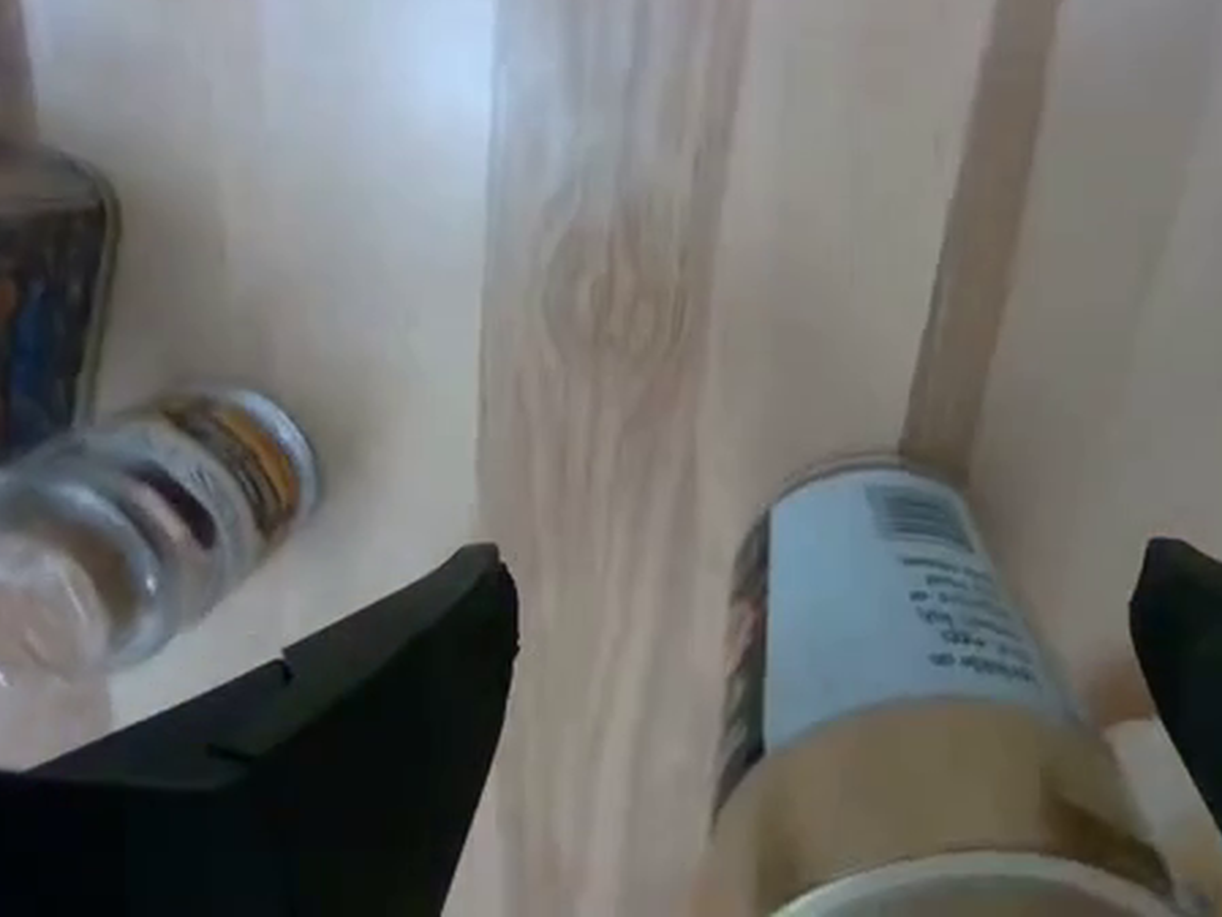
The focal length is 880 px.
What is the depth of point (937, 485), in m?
0.20
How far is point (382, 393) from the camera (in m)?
0.20
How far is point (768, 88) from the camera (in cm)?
17.9
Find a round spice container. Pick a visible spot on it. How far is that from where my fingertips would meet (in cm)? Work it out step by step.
Where the fingertips would meet: pixel (824, 588), depth ~ 11.0 cm
Round spice container: pixel (102, 537), depth ~ 15.3 cm
Ahead = object depth - fingertip depth = 15.3 - 11.0 = 4.3 cm
Right of the fingertips ~ -12.2 cm
Down from the fingertips ~ -0.1 cm
Straight-line distance = sqrt(ahead**2 + right**2 + down**2) = sqrt(4.3**2 + (-12.2)**2 + (-0.1)**2) = 12.9 cm
